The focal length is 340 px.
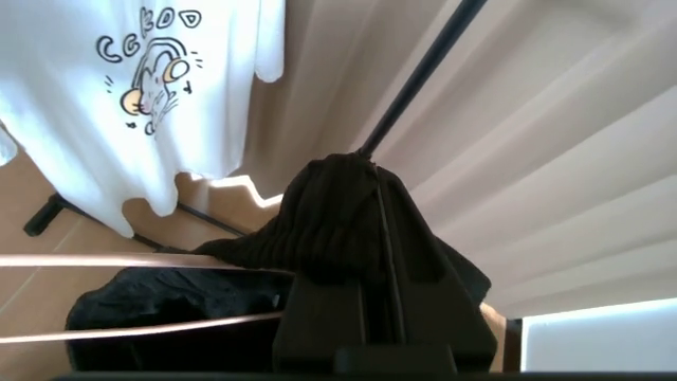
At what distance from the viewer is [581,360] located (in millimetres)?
1128

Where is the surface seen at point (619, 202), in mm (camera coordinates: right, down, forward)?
(670, 26, 794)

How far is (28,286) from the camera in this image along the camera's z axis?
1001mm

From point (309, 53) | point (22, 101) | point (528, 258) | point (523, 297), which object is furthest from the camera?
point (523, 297)

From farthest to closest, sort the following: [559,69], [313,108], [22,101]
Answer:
[313,108] → [559,69] → [22,101]

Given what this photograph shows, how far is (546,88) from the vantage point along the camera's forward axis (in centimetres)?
62.9

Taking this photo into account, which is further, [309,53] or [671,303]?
[671,303]

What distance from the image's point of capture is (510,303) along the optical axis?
1.430m

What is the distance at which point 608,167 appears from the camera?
724mm

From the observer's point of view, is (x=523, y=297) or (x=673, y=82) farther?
(x=523, y=297)

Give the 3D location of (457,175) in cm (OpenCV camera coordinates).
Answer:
(32.3, -4.4, 90.4)

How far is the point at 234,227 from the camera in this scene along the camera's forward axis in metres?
1.295

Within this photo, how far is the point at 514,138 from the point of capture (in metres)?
0.747

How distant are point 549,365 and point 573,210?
0.695 m

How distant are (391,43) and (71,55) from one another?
20.35 inches

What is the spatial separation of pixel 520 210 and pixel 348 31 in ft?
2.153

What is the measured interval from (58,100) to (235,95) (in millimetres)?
328

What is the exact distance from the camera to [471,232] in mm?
1099

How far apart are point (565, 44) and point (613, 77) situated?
0.104m

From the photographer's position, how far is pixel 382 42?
68.0 cm

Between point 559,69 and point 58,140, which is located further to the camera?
point 559,69

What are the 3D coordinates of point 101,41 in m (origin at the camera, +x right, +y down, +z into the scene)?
(-0.307, -0.196, 0.442)

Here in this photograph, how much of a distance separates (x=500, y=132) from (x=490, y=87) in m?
0.112
